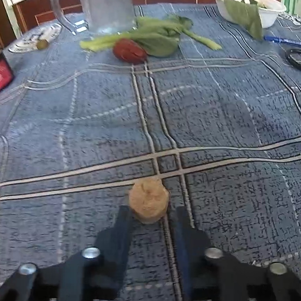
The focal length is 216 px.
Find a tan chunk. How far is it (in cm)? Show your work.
Location: (148, 201)
Edge pixels: (137, 180), (160, 218)
Span in pixels = √((160 − 137)² + (218 − 180)²) = 44 px
True span ≈ 2.6 cm
Depth = focal length × true span / span in pixels = 216 × 2.6 / 44 = 12.8 cm
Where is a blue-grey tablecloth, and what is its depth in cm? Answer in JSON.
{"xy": [225, 116], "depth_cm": 16.7}
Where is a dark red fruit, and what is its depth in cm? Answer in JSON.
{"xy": [129, 51], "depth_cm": 23.4}
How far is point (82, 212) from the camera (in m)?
0.135
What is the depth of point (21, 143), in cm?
17.8
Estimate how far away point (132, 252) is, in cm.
11.7
